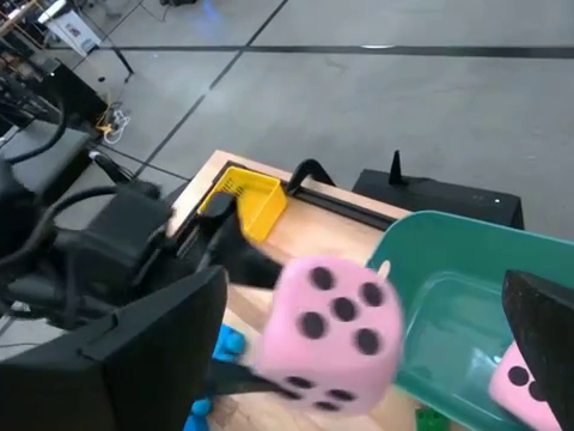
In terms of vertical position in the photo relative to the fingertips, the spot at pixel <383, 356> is further down.
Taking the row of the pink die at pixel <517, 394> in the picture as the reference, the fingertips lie above it.
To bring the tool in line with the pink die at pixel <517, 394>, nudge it right.
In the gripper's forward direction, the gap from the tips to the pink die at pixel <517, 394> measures 17.0 centimeters.
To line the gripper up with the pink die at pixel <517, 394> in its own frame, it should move 15.6 centimeters right and 21.2 centimeters down.
